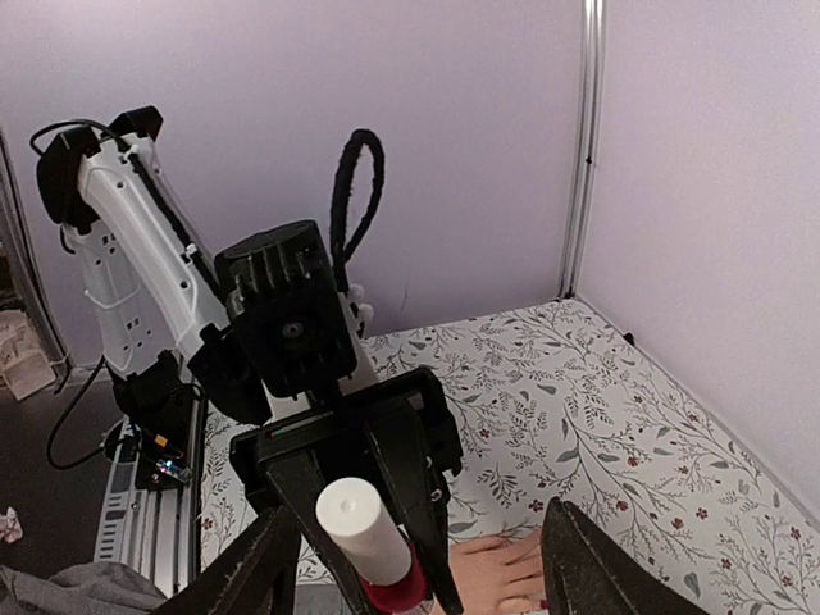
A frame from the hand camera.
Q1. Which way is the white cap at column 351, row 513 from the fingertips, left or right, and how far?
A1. 1.5 cm to the left

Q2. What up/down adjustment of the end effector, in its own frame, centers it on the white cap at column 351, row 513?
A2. 0.6 cm up

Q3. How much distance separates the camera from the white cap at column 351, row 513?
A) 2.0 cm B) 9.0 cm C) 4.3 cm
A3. B

